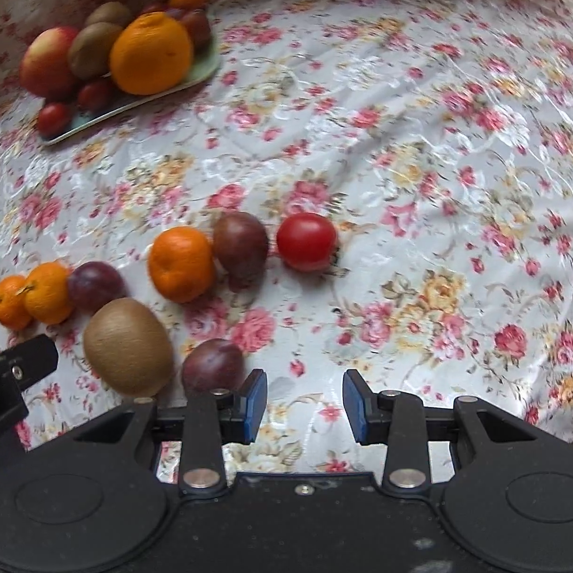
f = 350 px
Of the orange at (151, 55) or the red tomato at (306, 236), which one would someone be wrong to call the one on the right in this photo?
the orange
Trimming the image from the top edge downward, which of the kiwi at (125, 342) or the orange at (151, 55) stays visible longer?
the kiwi
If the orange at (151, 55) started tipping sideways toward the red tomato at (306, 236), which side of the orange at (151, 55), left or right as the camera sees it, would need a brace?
right
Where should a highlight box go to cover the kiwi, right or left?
left
